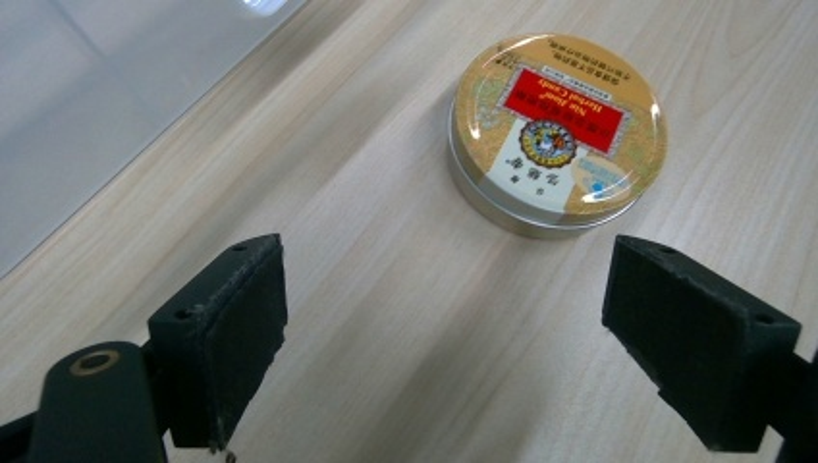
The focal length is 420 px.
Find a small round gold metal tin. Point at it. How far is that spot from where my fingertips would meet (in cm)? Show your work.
Where the fingertips would meet: at (447, 255), depth ~ 11.2 cm
Small round gold metal tin: at (558, 130), depth ~ 13.3 cm
Ahead = object depth - fingertip depth = 13.3 - 11.2 = 2.1 cm
Right of the fingertips ~ 3.8 cm
Down from the fingertips ~ -3.9 cm
Straight-line distance = sqrt(ahead**2 + right**2 + down**2) = sqrt(2.1**2 + 3.8**2 + (-3.9)**2) = 5.8 cm
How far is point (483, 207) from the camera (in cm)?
14.1
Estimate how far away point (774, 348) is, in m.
0.06
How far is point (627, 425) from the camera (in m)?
0.13
